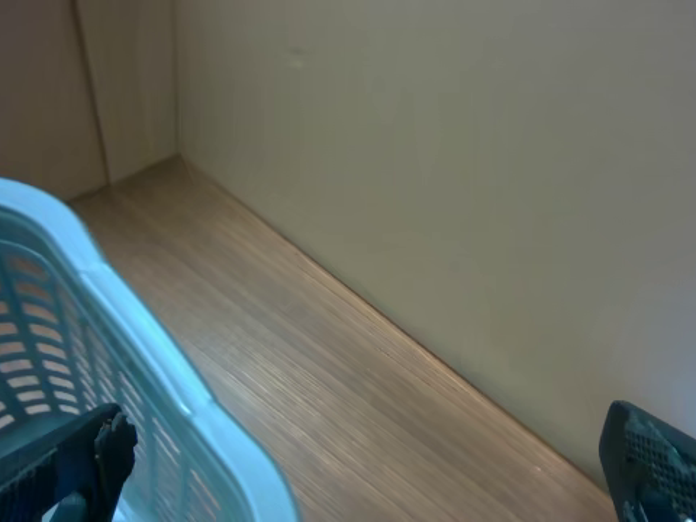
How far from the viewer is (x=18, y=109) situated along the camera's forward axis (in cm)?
50.9

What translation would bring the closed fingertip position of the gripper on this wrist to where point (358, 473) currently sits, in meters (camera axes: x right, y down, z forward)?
(0.009, 0.188, 0.395)

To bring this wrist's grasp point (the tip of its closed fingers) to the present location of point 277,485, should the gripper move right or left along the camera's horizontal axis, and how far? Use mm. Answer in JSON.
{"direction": "left", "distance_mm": 33}

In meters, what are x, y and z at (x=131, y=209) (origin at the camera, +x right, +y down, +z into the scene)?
(-0.290, -0.069, 0.642)

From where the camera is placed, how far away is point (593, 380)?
0.483m

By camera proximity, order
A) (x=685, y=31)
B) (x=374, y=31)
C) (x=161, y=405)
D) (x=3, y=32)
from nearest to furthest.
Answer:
(x=161, y=405) < (x=685, y=31) < (x=374, y=31) < (x=3, y=32)

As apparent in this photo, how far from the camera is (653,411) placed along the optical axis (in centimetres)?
45.8

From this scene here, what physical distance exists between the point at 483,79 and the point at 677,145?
15.3 centimetres

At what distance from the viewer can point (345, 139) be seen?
510mm

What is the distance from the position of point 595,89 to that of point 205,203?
0.515 metres

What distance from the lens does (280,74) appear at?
0.515 meters

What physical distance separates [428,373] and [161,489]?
344 millimetres

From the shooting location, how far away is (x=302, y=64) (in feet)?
1.606

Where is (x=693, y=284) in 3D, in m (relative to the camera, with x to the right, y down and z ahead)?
(0.282, 0.019, 0.367)

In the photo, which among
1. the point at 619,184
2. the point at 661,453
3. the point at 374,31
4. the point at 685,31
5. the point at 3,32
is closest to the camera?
the point at 661,453

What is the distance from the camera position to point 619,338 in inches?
17.17

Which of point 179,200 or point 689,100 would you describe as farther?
point 179,200

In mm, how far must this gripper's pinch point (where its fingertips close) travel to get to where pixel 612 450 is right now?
49

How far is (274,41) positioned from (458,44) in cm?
20.9

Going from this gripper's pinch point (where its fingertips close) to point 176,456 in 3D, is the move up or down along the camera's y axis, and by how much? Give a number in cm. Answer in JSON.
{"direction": "down", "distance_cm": 7.0}

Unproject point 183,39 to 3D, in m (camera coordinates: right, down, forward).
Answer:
(-0.199, -0.268, 0.577)

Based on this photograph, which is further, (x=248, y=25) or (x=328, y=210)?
(x=328, y=210)

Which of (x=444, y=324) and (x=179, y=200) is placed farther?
(x=179, y=200)

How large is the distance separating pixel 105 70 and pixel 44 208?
35.2cm

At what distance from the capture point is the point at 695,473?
2.59 inches

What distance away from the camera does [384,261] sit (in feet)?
1.892

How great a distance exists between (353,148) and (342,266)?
0.176m
